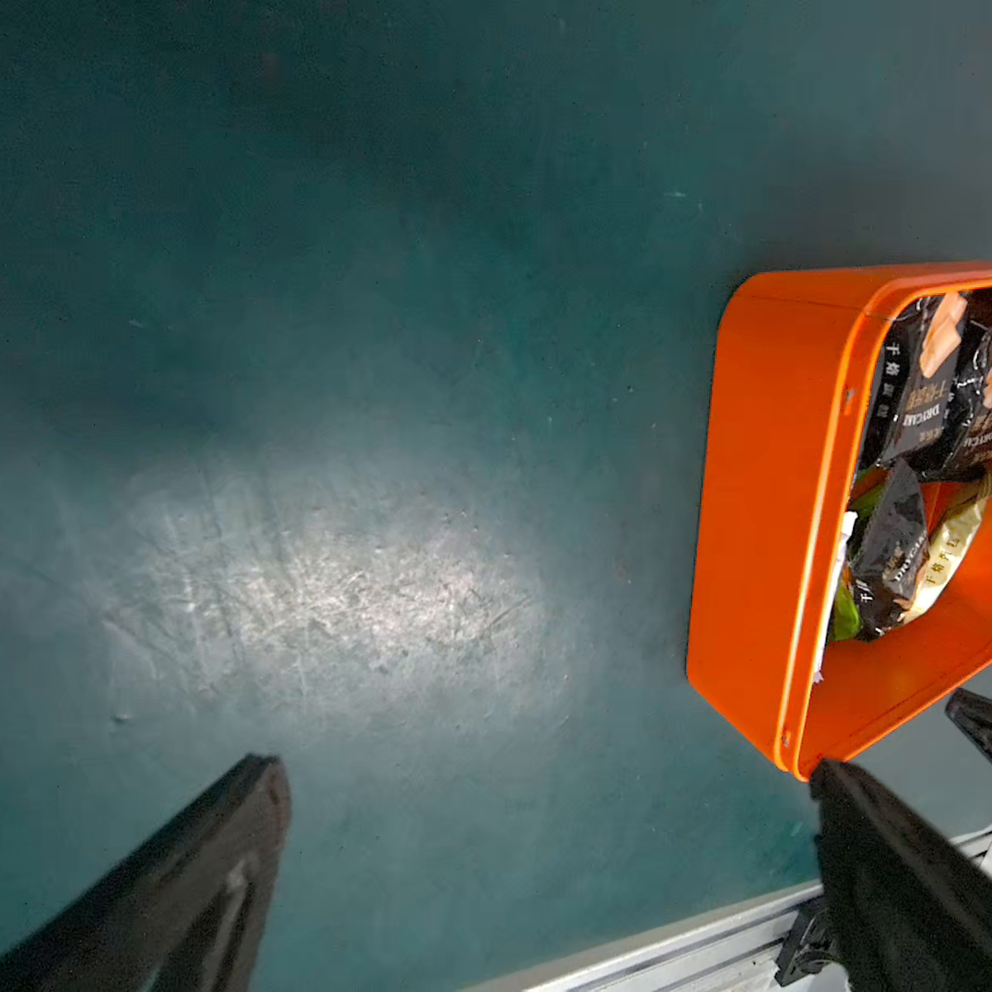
Which way is the box at <770, 480> from the fingertips, left or right, and how far?
(A) 3 in to the right
(B) 3 in to the left

(A)

How far away along the pointing direction is the box at <770, 480> from the gripper fingertips? Roughly is fine.

4 in

